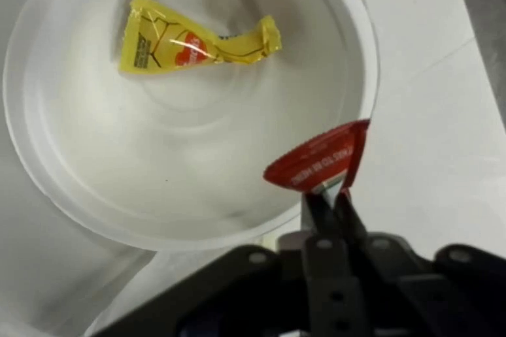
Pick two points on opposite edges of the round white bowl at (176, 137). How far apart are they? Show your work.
True size ≈ 14.9 cm
Edge pixels: (3, 87), (376, 87)
Apparent size = 376 - 3 = 373 px
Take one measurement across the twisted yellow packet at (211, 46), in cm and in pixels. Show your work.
True size ≈ 6.7 cm
Edge pixels: (124, 32), (267, 56)
Apparent size = sqrt((267 - 124)^2 + (56 - 32)^2) = 145 px
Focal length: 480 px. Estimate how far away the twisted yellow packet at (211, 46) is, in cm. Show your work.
Depth = focal length * true size / apparent size = 480 * 6.7 / 145 = 22.2 cm
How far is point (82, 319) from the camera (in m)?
0.32
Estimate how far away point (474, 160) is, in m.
0.33
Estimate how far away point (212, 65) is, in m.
0.24
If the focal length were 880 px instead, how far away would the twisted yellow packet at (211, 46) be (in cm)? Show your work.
Depth = focal length * true size / apparent size = 880 * 6.7 / 145 = 40.7 cm
